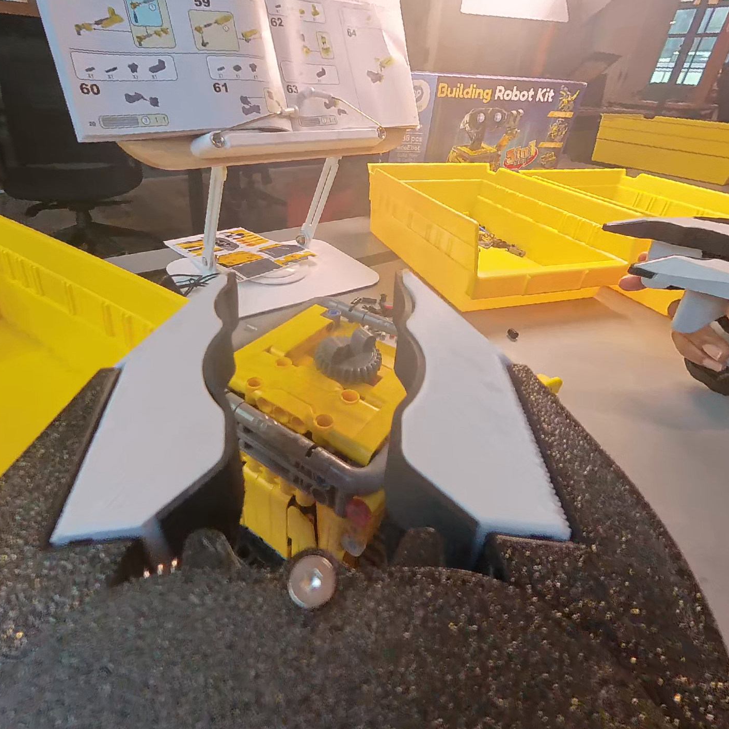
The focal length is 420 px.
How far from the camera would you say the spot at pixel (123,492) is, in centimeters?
Approximately 6.6 cm.
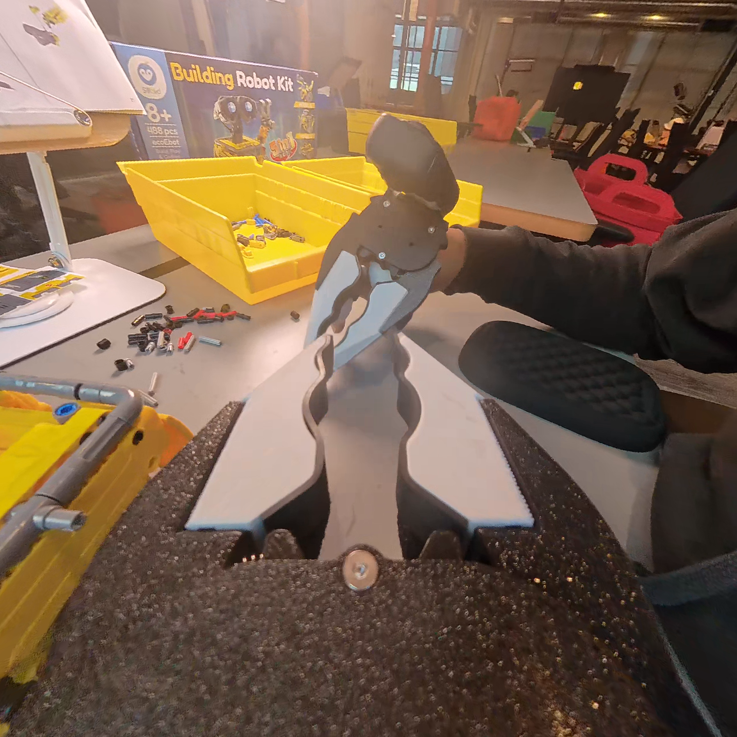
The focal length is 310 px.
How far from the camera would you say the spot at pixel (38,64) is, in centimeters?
Approximately 26.9 cm.
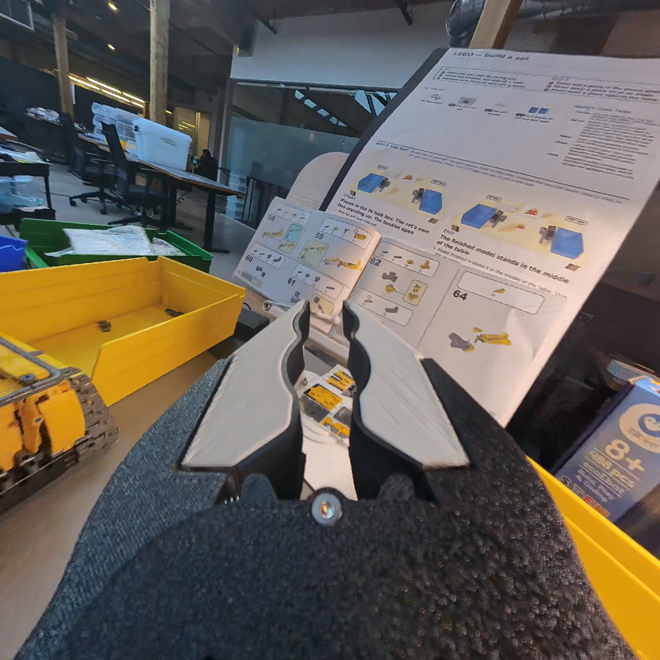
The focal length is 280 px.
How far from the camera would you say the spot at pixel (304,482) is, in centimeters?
Approximately 32.9 cm.
